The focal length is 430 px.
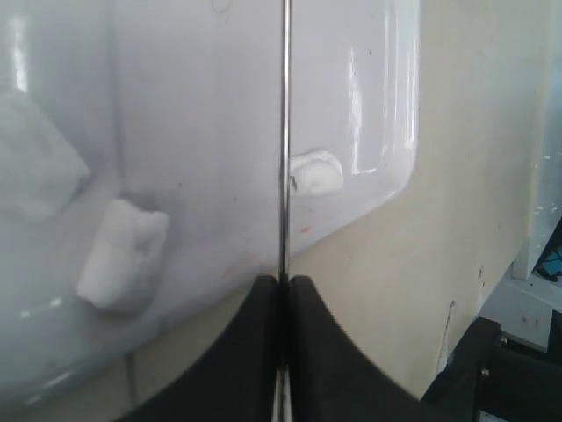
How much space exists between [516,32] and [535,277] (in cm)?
125.3

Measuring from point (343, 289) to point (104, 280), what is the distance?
0.487ft

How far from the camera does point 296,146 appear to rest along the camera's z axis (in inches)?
7.43

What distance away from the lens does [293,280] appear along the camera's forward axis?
0.363 feet

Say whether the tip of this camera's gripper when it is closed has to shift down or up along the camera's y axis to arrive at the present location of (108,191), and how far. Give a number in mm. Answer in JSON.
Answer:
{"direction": "up", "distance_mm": 32}

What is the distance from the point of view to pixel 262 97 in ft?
0.544

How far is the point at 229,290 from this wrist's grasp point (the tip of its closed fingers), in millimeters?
49

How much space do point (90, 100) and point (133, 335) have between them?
7.0 centimetres

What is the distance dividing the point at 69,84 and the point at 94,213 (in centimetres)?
3.3

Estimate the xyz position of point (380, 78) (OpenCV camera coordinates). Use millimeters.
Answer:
(58, -65, 249)

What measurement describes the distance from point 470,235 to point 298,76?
1.095 feet

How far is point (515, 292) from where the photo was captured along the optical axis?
4.728 feet

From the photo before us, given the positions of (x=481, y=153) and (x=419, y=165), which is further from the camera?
(x=481, y=153)

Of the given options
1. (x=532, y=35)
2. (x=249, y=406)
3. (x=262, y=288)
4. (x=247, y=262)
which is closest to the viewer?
(x=249, y=406)

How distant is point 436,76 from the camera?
1.062ft

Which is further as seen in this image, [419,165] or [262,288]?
[419,165]

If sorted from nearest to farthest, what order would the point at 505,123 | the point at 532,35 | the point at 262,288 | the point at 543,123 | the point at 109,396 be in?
the point at 262,288 → the point at 109,396 → the point at 505,123 → the point at 532,35 → the point at 543,123

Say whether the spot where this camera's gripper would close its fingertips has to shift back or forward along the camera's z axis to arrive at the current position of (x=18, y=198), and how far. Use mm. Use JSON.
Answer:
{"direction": "back", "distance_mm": 18}

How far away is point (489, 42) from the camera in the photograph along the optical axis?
0.425 metres

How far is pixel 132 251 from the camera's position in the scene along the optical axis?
0.127 meters

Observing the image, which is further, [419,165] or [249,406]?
[419,165]

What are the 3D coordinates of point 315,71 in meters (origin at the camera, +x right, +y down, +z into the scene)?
(0.016, -0.054, 0.195)

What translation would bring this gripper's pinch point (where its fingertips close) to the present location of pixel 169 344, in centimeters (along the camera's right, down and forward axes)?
(-3.8, 1.9, 2.5)

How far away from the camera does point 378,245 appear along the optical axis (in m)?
0.269

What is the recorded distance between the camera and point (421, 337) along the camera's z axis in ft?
1.165

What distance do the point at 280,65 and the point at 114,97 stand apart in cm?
7.4

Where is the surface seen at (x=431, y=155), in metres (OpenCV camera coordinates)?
(0.116, -0.028, 0.330)
